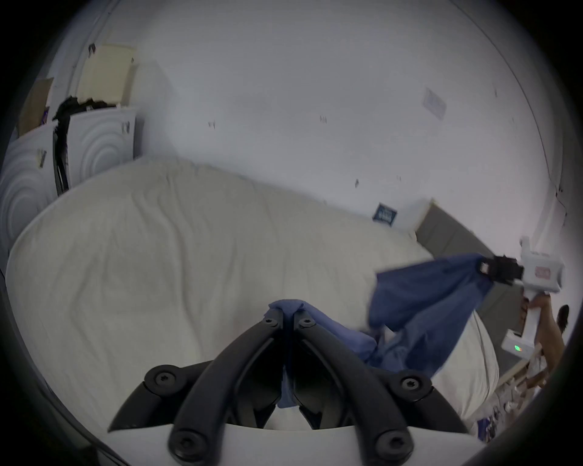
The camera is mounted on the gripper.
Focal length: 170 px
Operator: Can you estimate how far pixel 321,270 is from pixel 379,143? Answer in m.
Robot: 0.901 m
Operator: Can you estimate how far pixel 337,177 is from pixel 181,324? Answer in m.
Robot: 1.043 m
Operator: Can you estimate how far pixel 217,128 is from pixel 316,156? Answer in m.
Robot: 0.635 m
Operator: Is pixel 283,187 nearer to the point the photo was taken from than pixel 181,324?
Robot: No
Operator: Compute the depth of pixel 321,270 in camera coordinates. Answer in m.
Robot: 0.477 m
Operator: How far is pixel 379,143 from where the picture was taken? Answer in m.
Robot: 0.885 m
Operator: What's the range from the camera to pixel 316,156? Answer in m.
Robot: 0.954 m
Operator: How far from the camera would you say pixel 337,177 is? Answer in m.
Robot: 1.013 m
